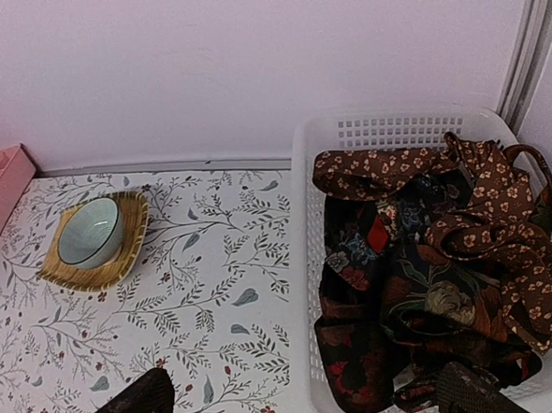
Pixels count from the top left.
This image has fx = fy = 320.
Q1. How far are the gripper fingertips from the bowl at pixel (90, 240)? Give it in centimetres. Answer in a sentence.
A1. The separation between the fingertips and the bowl at pixel (90, 240) measures 42.7 cm.

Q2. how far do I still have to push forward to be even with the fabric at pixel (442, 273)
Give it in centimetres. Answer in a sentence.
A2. The forward offset of the fabric at pixel (442, 273) from the gripper's fingertips along the gripper's pointing direction is 12.8 cm.

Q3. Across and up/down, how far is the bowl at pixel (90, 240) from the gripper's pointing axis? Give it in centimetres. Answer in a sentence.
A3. The gripper should go 30.3 cm to the left and 10.4 cm down.

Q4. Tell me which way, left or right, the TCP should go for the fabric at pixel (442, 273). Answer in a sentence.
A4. To grasp the fabric at pixel (442, 273), the jaws have to slide right.

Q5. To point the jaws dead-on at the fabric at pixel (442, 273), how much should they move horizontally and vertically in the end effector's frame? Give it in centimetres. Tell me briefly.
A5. It's 10.9 cm to the right and 4.7 cm down.

